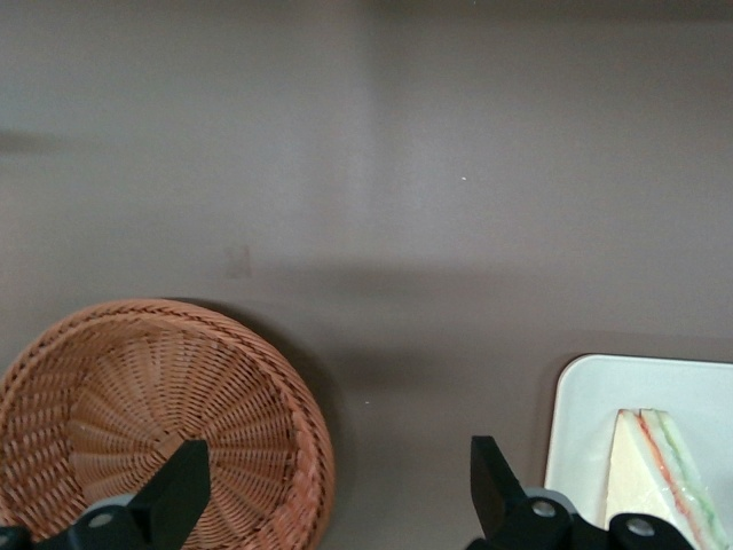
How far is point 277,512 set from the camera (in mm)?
416

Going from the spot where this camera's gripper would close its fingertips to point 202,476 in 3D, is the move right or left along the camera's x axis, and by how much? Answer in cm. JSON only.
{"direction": "left", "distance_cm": 4.2}

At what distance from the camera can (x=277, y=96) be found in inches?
15.36

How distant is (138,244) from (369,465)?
0.992 ft

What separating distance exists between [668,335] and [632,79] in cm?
23.0

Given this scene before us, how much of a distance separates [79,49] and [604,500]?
63.7 centimetres

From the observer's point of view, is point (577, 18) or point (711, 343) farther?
point (711, 343)

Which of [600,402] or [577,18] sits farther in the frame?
[600,402]

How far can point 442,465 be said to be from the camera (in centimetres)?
42.7

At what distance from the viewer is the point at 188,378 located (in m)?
0.411

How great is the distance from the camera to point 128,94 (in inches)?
15.48

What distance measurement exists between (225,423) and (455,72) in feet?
1.243

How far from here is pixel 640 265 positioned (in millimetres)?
400

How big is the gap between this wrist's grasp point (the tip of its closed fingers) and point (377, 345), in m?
0.252

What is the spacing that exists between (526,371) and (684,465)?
14.7cm

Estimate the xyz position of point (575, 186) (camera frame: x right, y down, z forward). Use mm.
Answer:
(182, -85, 393)

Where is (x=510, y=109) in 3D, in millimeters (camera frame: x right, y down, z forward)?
(122, -150, 386)

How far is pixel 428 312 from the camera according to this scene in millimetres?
410

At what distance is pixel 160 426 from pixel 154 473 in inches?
1.88

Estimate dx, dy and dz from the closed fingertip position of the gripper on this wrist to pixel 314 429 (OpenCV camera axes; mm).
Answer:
(-34, 70, 204)

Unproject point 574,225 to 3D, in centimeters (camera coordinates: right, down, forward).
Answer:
(18.3, -5.1, 39.7)

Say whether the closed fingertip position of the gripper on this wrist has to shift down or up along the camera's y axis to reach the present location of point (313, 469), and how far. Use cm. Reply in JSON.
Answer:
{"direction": "down", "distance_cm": 10.7}

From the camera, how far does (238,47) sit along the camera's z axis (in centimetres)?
38.6

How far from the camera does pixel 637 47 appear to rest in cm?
37.7
